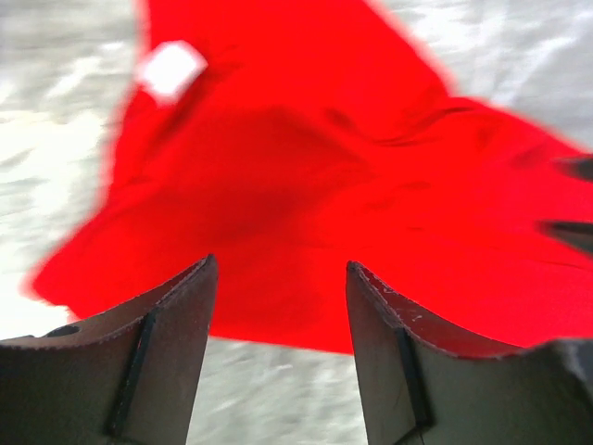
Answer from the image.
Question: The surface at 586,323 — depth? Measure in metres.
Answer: 0.441 m

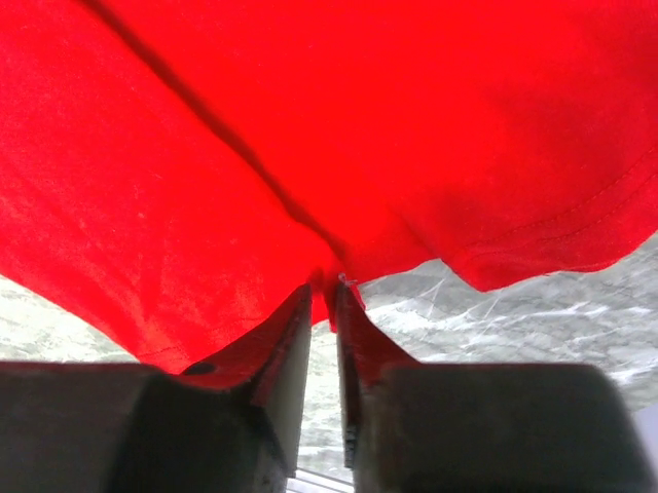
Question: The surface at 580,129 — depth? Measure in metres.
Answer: 0.105 m

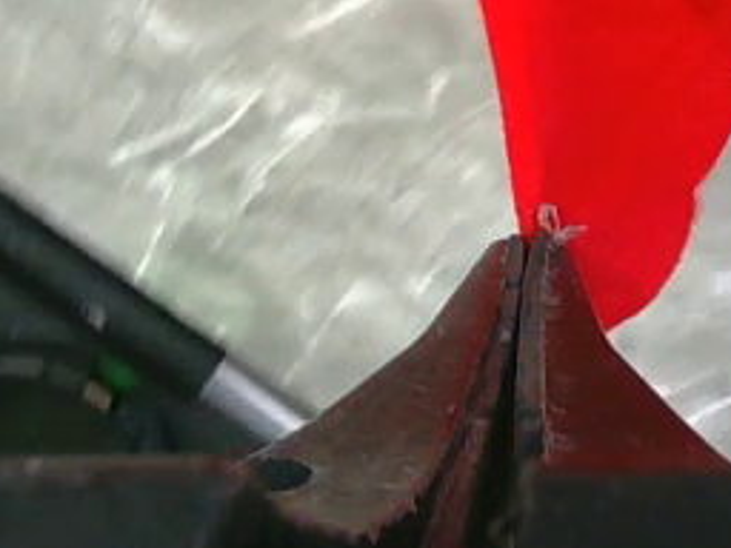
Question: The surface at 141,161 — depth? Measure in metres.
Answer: 0.283 m

